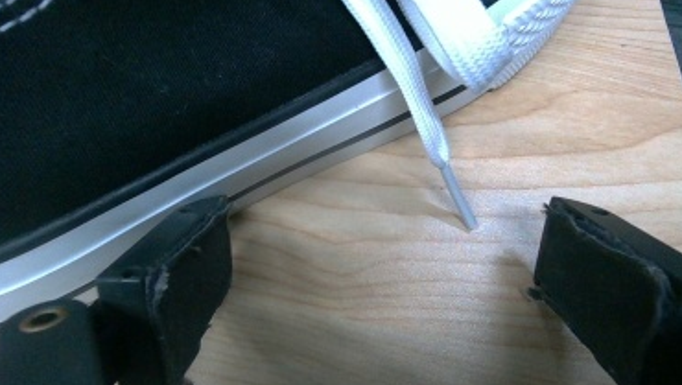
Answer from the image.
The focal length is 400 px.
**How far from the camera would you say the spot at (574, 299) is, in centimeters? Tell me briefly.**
The spot at (574, 299) is at a depth of 7.7 centimeters.

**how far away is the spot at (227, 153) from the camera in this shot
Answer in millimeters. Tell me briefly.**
Seen from the camera, the spot at (227, 153) lies at a depth of 88 millimeters.

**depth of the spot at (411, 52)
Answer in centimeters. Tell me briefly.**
The estimated depth of the spot at (411, 52) from the camera is 9.6 centimeters.

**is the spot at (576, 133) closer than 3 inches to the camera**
No

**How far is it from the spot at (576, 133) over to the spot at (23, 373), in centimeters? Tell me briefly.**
Measured point to point, the spot at (576, 133) and the spot at (23, 373) are 14.2 centimeters apart.

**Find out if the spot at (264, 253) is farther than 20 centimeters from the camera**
No

